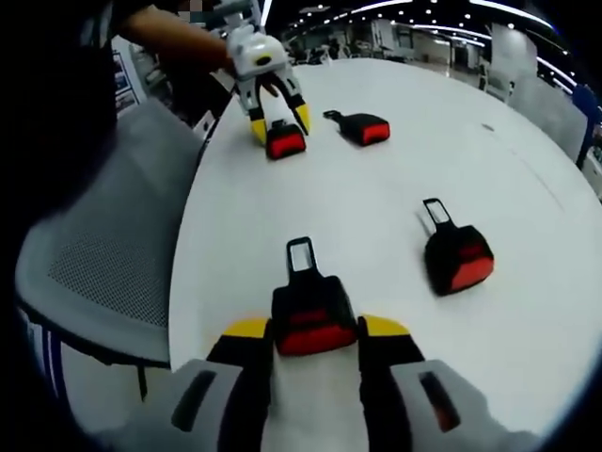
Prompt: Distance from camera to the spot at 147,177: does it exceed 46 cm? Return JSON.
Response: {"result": false}

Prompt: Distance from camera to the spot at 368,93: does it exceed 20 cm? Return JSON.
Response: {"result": true}

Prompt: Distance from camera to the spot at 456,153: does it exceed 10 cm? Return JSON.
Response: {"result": true}

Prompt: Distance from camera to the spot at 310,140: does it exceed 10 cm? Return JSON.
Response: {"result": true}

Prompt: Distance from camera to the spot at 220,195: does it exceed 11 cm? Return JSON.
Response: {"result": true}

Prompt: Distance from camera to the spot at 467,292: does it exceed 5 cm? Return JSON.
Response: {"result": true}

